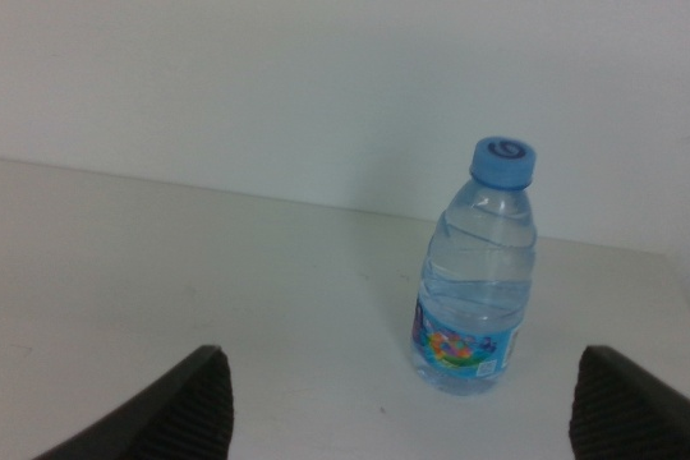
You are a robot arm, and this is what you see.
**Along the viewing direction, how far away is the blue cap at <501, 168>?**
I'd estimate 11.4 inches.

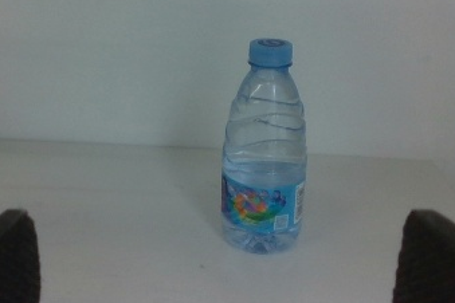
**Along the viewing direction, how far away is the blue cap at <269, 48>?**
I'd estimate 17.3 inches.

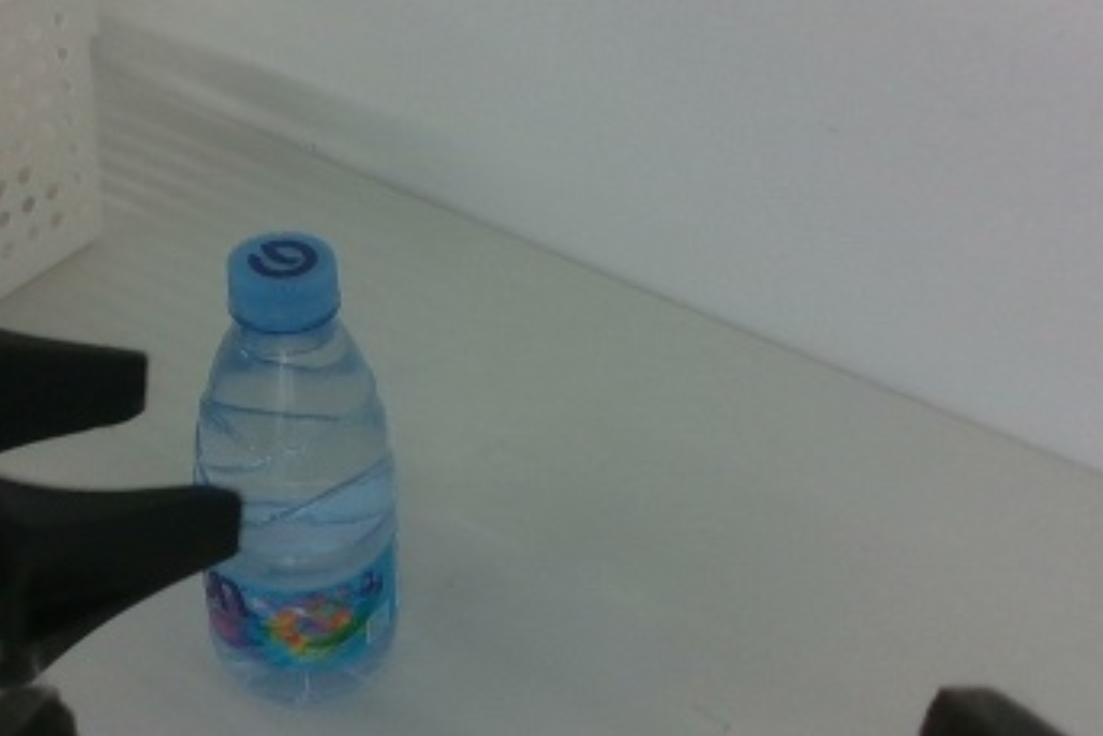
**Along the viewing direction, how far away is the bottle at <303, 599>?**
I'd estimate 17.7 inches.

